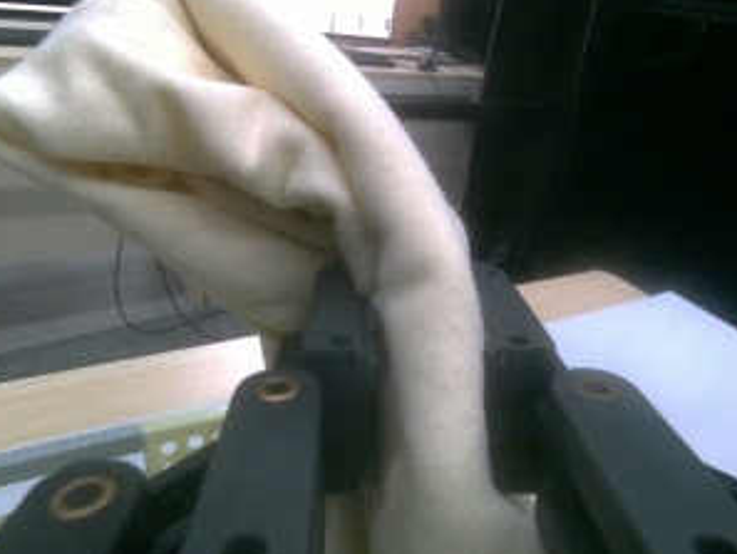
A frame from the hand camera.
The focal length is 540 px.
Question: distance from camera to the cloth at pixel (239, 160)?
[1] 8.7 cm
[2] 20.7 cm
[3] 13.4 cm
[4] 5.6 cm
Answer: 1

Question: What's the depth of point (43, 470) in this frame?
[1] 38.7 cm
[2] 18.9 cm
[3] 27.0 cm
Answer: 3

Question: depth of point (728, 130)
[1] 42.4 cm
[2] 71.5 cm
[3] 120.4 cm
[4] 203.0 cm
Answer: 3

